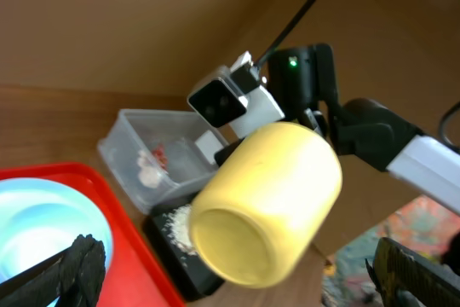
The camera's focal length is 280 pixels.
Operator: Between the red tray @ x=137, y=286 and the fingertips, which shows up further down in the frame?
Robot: The red tray @ x=137, y=286
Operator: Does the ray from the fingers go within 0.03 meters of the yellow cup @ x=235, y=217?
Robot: Yep
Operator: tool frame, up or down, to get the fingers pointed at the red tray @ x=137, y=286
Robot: down
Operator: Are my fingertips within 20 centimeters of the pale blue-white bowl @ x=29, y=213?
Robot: Nope
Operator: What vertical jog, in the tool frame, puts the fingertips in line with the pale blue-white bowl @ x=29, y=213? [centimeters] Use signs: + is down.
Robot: 16.2
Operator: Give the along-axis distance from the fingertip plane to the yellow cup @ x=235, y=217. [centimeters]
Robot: 4.1
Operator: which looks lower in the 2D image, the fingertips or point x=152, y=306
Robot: Point x=152, y=306
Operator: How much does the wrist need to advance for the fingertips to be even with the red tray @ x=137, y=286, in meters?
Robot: 0.214
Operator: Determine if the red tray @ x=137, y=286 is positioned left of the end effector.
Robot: Yep
